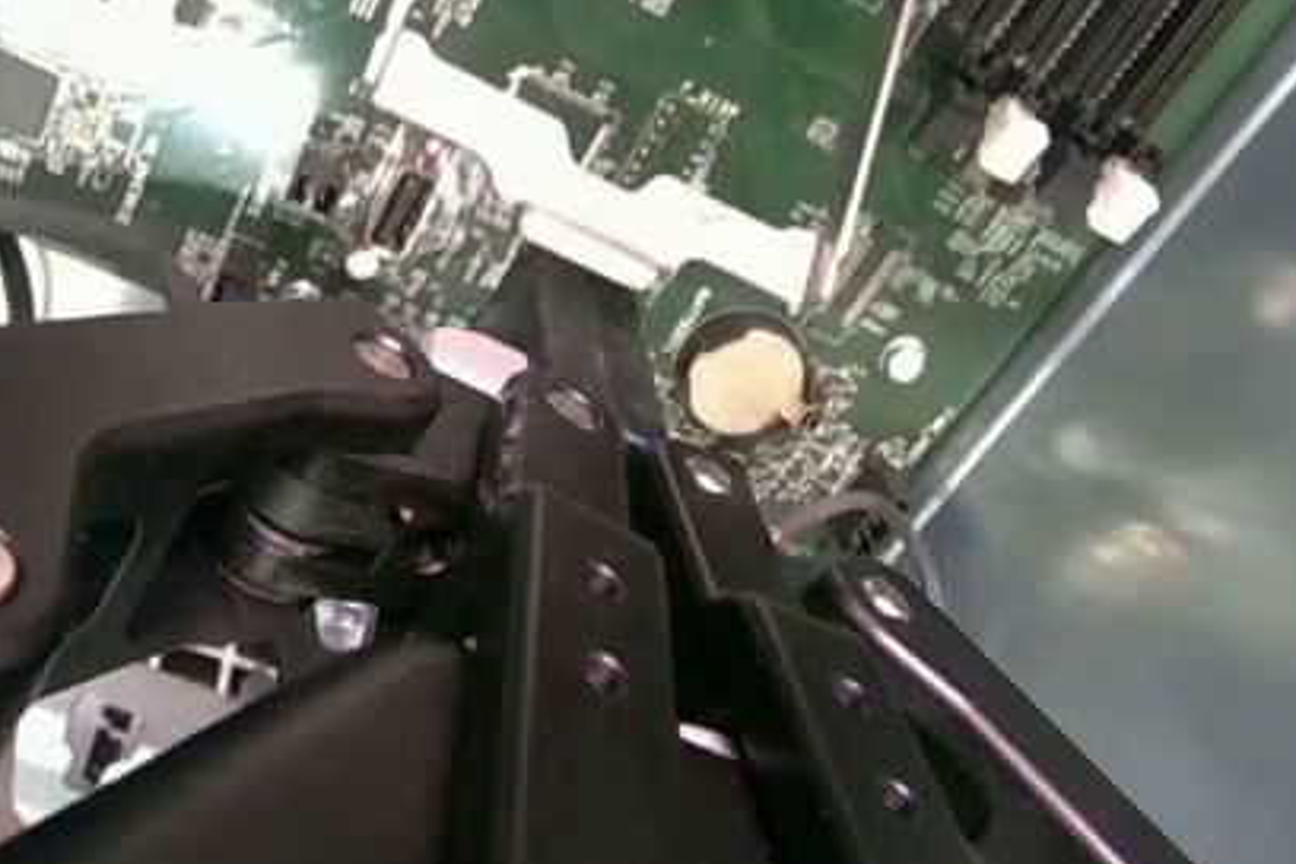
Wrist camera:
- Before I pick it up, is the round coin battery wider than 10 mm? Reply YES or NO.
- YES
